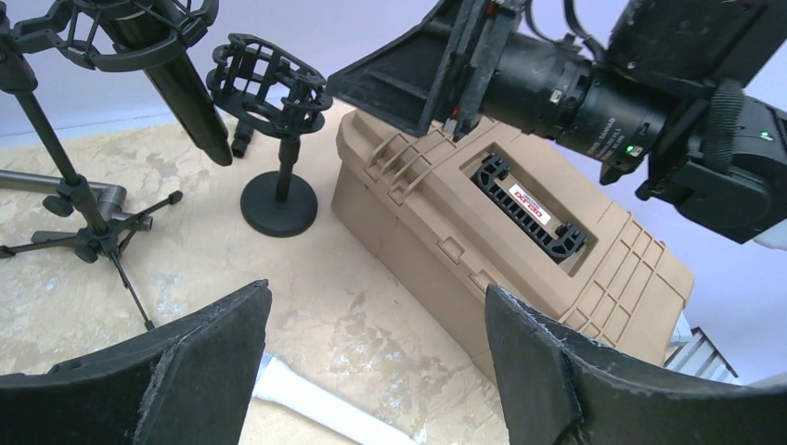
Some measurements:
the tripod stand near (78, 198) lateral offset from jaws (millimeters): left by 284
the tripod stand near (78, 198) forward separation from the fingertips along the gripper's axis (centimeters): 18
